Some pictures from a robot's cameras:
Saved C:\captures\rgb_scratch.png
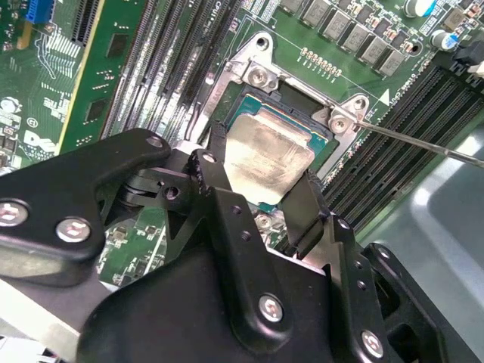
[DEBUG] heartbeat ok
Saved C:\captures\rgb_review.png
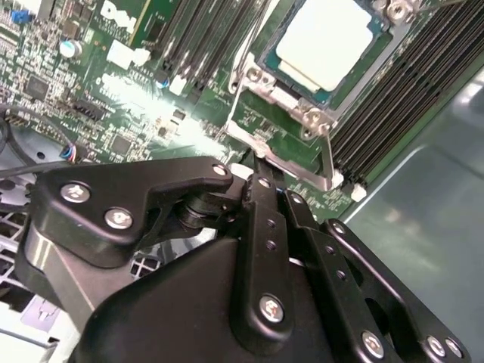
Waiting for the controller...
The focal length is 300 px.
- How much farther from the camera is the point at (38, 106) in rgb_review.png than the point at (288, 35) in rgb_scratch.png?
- 5.8 cm
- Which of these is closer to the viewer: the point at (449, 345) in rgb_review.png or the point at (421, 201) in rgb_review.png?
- the point at (449, 345) in rgb_review.png
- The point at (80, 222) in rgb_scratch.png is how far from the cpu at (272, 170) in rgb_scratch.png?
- 10.0 cm
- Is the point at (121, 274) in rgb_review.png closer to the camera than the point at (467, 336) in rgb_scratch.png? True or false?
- true
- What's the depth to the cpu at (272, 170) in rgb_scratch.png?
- 14.8 cm
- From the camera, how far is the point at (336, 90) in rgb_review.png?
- 18.0 cm
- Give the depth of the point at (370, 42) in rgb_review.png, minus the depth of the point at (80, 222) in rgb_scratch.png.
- 10.5 cm
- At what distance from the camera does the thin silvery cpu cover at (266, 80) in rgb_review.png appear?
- 17.7 cm
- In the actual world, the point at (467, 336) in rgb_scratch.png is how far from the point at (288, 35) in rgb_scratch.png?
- 14.7 cm
